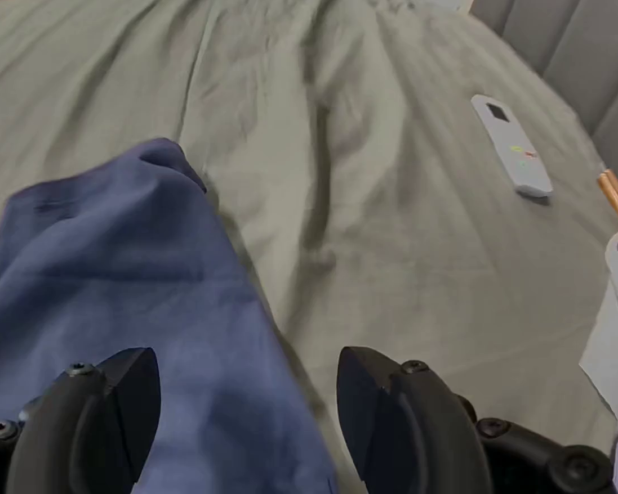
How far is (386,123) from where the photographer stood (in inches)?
10.41

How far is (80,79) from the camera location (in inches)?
8.96

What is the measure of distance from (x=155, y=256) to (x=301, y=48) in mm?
286

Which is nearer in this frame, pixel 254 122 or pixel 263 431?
pixel 263 431

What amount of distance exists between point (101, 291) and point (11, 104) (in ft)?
0.802

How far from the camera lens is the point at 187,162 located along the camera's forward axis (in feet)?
0.641

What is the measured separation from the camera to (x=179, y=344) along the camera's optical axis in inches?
5.69

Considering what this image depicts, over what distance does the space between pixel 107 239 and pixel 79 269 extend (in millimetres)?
23

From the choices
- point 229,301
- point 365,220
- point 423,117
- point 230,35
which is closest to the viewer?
point 229,301

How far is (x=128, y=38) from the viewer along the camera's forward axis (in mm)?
277

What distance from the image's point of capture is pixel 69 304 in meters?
0.135

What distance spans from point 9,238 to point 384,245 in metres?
0.240

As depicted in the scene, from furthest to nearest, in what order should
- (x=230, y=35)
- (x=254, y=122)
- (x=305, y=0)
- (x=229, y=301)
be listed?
(x=305, y=0) → (x=230, y=35) → (x=254, y=122) → (x=229, y=301)

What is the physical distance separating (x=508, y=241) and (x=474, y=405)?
0.132 metres

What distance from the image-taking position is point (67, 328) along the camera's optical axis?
13.5 centimetres

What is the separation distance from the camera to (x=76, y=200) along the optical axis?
16.2 centimetres

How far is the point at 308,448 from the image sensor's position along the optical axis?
0.131 m

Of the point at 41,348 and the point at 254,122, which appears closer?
the point at 41,348

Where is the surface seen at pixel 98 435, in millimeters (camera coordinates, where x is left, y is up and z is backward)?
(56, -56, -68)

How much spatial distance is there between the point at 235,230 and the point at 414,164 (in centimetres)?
15.4

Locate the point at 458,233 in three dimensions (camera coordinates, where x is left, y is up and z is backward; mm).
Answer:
(-110, 8, -221)

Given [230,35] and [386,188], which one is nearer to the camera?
[386,188]

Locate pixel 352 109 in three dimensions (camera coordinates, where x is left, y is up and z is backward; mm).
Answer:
(-42, 120, -266)
